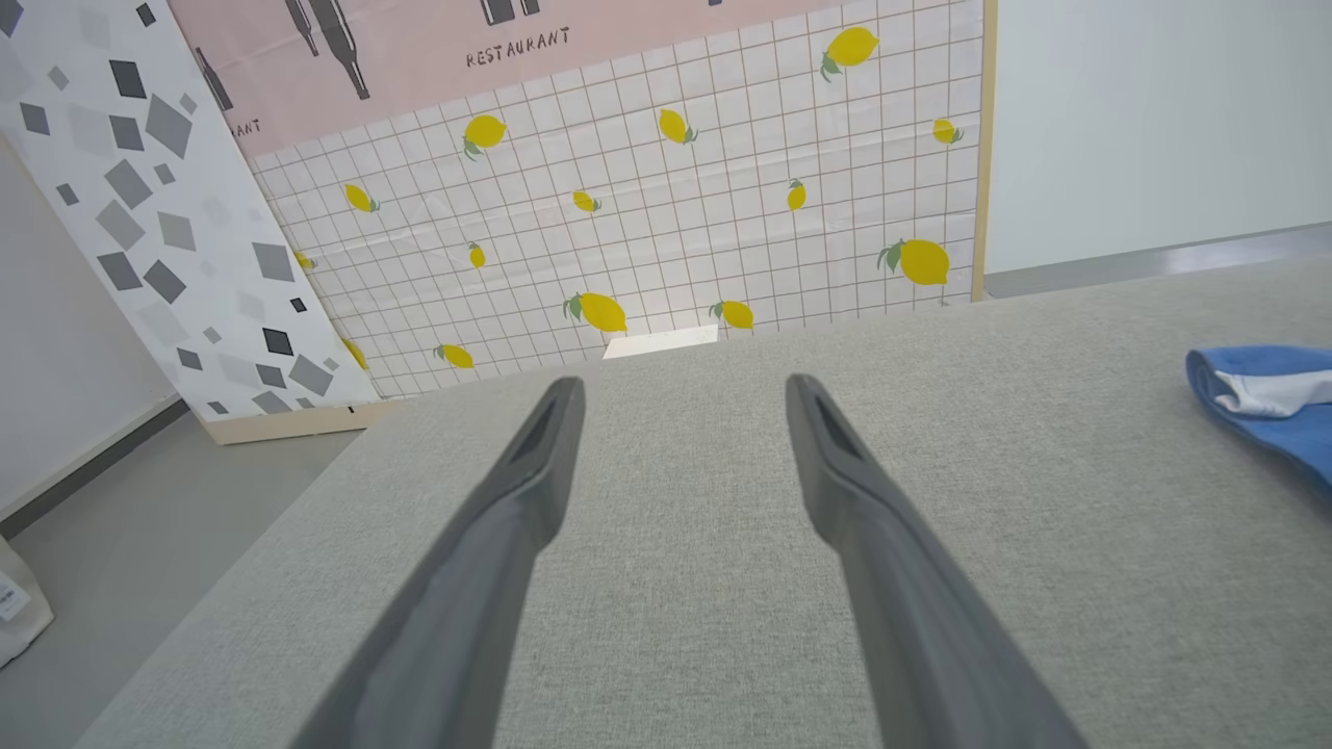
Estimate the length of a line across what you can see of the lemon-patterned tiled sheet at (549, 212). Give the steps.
Real size ≈ 123.3 cm
Edges: (301, 253), (978, 142)
Apparent size = √((978 − 301)² + (253 − 142)²) = 686 px
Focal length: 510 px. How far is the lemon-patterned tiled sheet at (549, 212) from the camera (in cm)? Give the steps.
Distance = focal length × real size / apparent size = 510 × 123.3 / 686 = 91.7 cm
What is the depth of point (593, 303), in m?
0.98
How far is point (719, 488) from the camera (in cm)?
28.1
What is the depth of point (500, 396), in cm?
45.3
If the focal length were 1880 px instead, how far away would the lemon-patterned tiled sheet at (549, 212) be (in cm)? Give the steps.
Distance = focal length × real size / apparent size = 1880 × 123.3 / 686 = 337.9 cm
